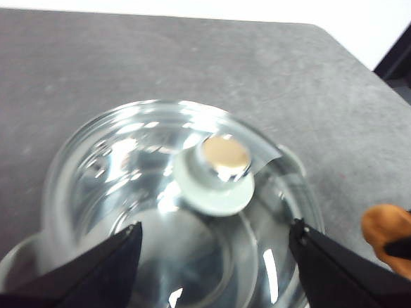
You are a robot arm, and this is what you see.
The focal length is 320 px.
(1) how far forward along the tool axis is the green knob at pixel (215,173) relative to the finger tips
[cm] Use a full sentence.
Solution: The remaining forward travel before the fingers are even with the green knob at pixel (215,173) is 9.9cm.
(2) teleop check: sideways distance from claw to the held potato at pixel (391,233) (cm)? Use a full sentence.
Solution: Measured left/right from the fingertips, the held potato at pixel (391,233) sits 13.8cm right.
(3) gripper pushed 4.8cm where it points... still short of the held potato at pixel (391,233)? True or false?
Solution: true
